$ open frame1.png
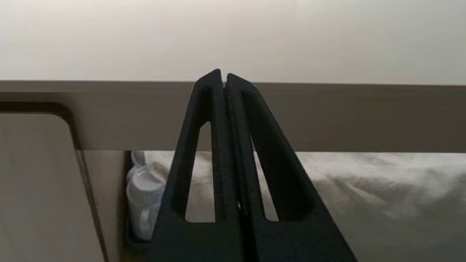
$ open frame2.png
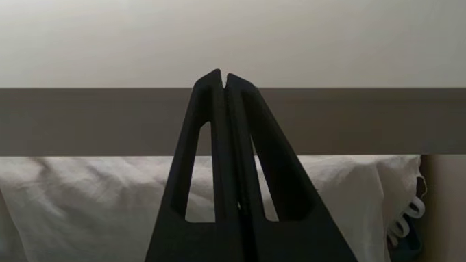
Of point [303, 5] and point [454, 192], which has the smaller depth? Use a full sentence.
Of point [303, 5] and point [454, 192], the one in front from the camera's view is point [303, 5].
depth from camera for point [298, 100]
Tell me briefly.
The camera sees point [298, 100] at a depth of 404 mm.
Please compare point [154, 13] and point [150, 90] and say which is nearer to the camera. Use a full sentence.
For point [154, 13] versus point [150, 90], closer to the camera is point [150, 90].
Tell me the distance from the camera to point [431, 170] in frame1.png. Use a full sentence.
The distance from the camera to point [431, 170] in frame1.png is 752 mm.
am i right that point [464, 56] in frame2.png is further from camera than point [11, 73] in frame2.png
yes
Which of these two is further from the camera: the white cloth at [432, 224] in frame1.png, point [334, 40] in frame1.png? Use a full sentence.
Comparing the white cloth at [432, 224] in frame1.png with point [334, 40] in frame1.png, the object at greater depth is the white cloth at [432, 224] in frame1.png.
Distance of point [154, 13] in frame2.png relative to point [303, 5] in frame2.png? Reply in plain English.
Straight-line distance, point [303, 5] in frame2.png to point [154, 13] in frame2.png: 163 mm.
